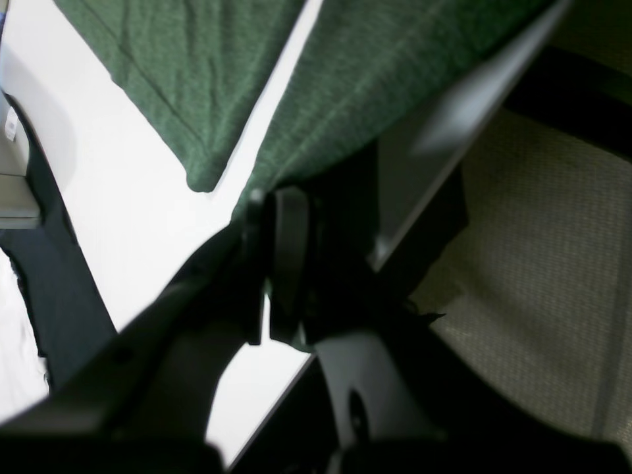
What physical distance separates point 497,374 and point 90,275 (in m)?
0.694

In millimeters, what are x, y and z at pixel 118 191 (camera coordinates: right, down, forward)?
(-167, -39, 288)

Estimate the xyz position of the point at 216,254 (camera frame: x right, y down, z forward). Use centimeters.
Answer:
(-2.4, 0.4, 8.4)

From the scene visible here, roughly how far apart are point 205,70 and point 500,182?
0.618 metres

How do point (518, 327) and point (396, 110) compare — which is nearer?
point (396, 110)

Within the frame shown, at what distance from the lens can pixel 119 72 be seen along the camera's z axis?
281mm

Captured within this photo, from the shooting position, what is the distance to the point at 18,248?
49.0 centimetres

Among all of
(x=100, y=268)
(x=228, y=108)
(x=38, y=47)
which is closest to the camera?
(x=228, y=108)

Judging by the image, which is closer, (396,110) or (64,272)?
(396,110)

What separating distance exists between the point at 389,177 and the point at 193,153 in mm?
129

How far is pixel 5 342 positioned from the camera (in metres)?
0.544

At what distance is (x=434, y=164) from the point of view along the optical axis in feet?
0.426

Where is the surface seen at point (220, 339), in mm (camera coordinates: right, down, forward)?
(-22, 24, 81)

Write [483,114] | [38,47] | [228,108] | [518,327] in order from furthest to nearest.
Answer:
1. [518,327]
2. [38,47]
3. [228,108]
4. [483,114]

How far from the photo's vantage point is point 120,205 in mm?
285

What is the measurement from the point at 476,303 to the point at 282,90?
2.154 ft

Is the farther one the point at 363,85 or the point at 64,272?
the point at 64,272

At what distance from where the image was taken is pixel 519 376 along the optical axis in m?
0.666

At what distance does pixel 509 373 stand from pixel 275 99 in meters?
0.699

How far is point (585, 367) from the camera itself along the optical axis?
0.611 m

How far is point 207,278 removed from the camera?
0.077 meters

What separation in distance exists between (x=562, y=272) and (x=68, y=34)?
777 mm

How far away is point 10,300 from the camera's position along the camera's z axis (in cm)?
50.8
